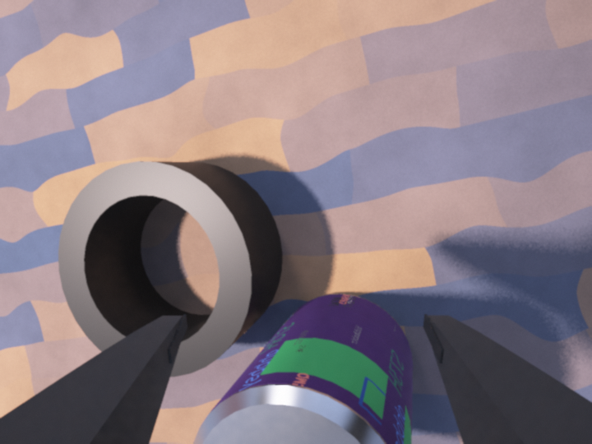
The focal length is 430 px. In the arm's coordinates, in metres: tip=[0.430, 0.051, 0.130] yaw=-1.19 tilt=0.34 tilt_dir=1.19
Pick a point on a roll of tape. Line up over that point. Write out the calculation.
Roll of tape: at (120, 275)
Where the gripper would land: (355, 250)
Gap right in the picture ≈ -0.131 m
Gap up in the picture ≈ -0.015 m
Picture right, in the arm's axes = (cos(yaw), sin(yaw)) = (cos(-1.19), sin(-1.19)) = (0.372, -0.928)
Picture up, in the arm's axes = (-sin(yaw), cos(yaw)) = (0.928, 0.372)
Move = gap right × picture right + gap up × picture up = -0.131 × (0.372, -0.928) + (-0.015) × (0.928, 0.372) = (-0.063, 0.116) m
New position = tip + move = (0.430, 0.051) + (-0.063, 0.116) = (0.367, 0.167) m
Distance to move = √((-0.063)² + 0.116²) = 0.132 m
Lined up already (within 0.02 m)? 0.132 ≥ 0.02, so no
